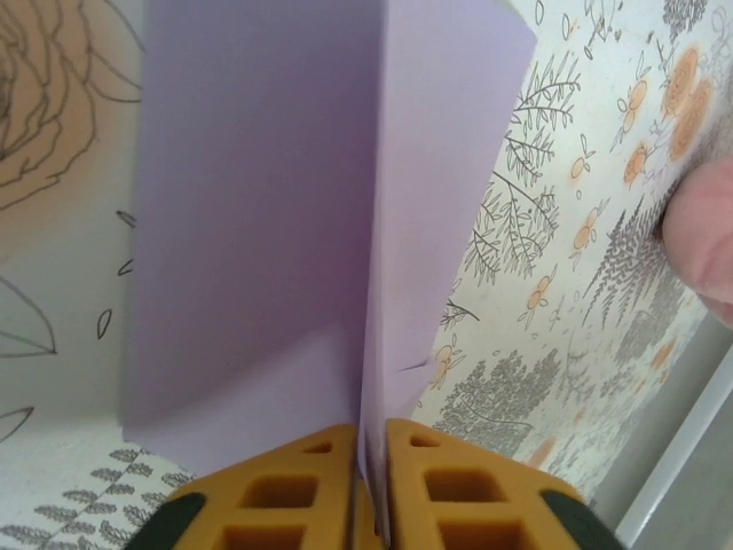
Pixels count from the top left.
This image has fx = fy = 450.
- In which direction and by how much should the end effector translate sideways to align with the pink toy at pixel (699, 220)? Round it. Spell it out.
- right by eighteen centimetres
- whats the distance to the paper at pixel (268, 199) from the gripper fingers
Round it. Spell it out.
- five centimetres
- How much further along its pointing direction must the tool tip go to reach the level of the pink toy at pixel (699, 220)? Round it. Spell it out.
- sixteen centimetres
